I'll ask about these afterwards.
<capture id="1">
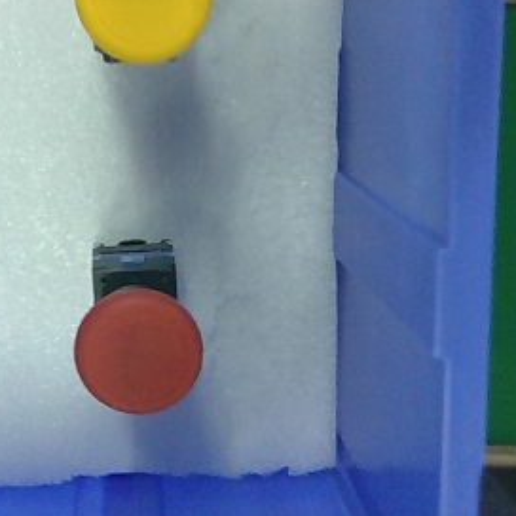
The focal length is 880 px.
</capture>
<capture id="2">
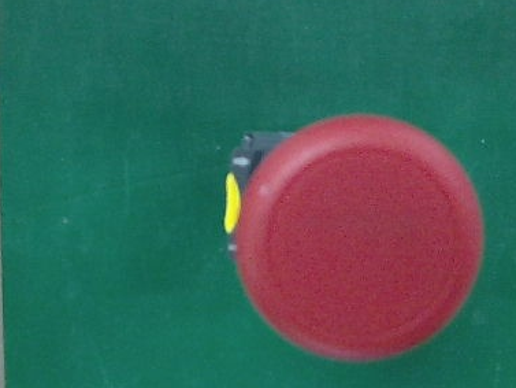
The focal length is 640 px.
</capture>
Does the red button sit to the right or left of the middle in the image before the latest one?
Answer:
left
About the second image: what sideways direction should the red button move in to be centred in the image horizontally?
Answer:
left
